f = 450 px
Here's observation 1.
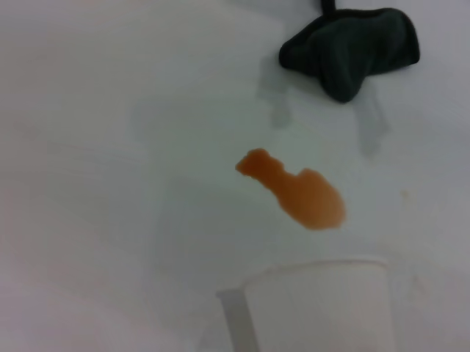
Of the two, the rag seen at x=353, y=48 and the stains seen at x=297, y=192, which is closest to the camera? Pretty sure it's the stains.
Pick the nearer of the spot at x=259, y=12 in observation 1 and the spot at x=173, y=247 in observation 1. I'd say the spot at x=173, y=247 in observation 1.
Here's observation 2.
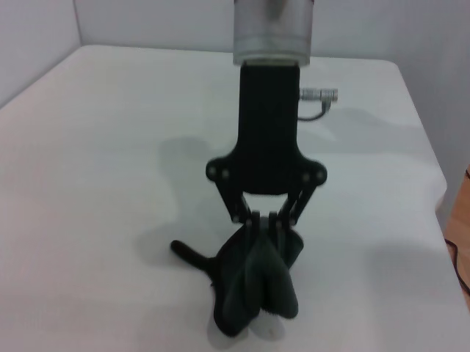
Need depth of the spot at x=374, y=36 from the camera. Close to 32.5 inches.
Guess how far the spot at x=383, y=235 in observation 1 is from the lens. It's about 11.7 inches away.
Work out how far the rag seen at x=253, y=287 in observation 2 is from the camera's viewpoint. Looks like 12.3 inches.
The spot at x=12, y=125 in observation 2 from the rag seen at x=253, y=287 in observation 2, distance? About 18.1 inches apart.
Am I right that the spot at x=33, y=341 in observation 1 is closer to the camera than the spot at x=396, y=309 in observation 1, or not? Yes.
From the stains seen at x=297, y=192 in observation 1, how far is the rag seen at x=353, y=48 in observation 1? Around 5.2 inches, point to point.
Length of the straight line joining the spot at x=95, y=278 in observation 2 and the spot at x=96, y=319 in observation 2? approx 1.7 inches
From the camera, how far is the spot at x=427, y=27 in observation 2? Its depth is about 31.4 inches.
